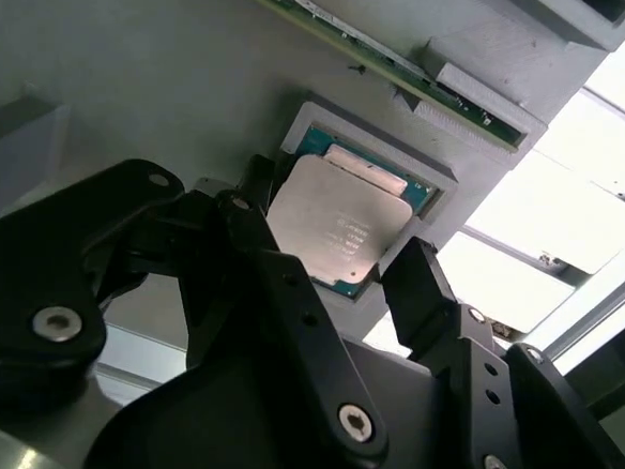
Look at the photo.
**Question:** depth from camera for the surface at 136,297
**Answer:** 18 centimetres

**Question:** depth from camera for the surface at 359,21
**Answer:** 12 centimetres

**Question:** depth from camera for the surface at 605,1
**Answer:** 10 centimetres

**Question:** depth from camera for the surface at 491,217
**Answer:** 17 centimetres

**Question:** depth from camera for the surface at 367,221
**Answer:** 14 centimetres

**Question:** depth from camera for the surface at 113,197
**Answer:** 9 centimetres

